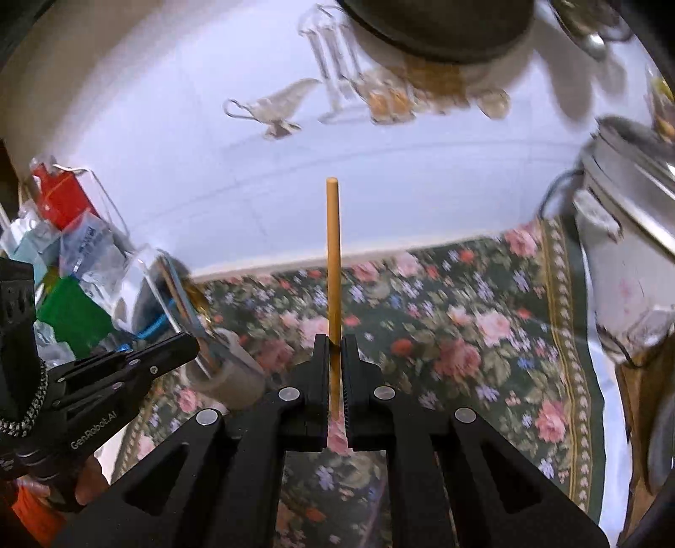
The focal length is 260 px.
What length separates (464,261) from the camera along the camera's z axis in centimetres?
34.6

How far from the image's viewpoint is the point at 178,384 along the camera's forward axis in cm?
38.1

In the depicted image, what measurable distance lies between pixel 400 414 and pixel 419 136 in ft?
1.06

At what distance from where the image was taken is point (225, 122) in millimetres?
294

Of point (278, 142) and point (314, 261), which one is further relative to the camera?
point (314, 261)

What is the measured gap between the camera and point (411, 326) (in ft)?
1.14

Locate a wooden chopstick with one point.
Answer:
(332,253)

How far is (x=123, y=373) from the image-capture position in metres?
0.10

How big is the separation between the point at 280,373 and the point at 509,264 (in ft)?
1.18

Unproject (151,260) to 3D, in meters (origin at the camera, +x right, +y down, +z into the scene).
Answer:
(-0.340, -0.036, 0.413)

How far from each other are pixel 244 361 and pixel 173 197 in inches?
12.63

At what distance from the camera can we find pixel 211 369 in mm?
300

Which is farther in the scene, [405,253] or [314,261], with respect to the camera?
[314,261]

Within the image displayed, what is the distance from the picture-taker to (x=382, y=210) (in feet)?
1.23

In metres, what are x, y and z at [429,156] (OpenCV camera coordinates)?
(0.132, -0.163, 0.300)

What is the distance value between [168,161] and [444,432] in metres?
0.48

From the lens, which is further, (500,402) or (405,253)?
(405,253)

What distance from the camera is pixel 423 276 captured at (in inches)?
15.53
